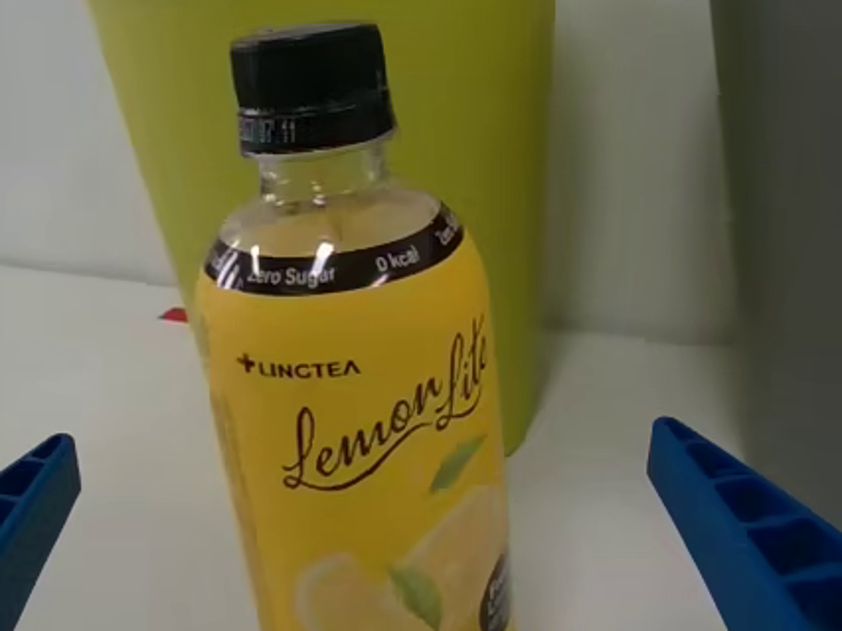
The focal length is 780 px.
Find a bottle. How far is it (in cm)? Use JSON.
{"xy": [348, 351], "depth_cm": 13.8}
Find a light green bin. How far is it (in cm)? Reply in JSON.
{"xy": [467, 30], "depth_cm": 26.3}
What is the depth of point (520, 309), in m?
0.341
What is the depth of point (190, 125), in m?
0.280
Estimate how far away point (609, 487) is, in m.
0.322
